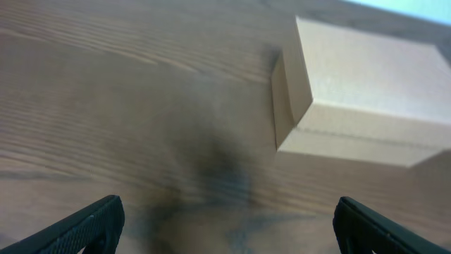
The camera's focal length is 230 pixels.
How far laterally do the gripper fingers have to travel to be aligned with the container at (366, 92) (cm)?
right 13.7 cm
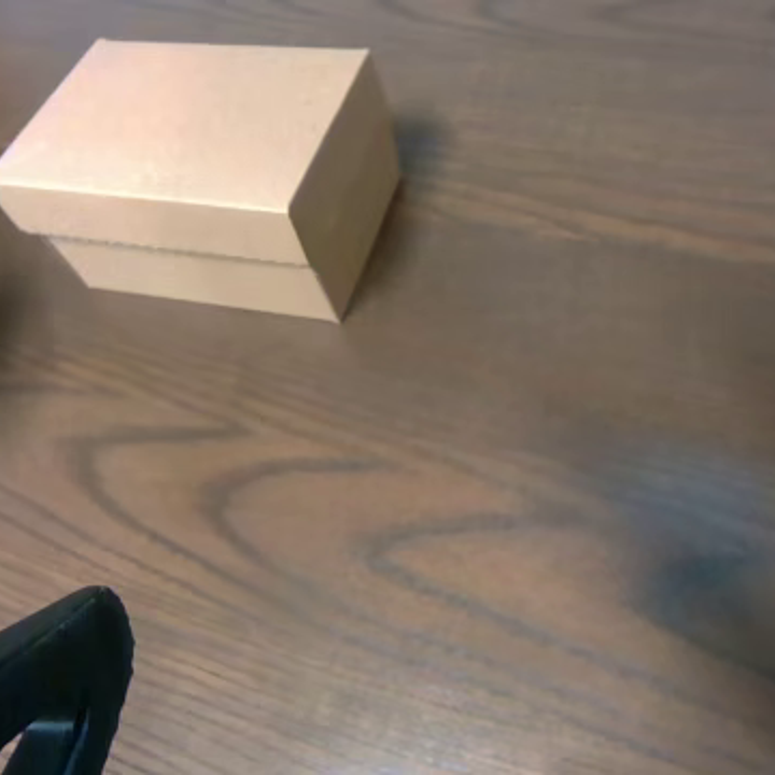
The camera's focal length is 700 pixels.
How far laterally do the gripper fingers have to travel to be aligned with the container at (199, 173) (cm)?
left 14.1 cm
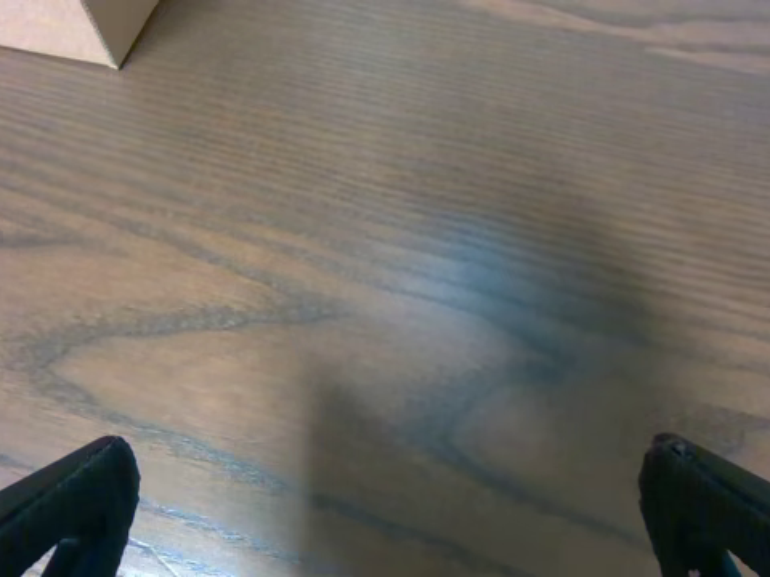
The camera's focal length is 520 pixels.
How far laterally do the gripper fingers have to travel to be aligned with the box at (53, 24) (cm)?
left 14.2 cm
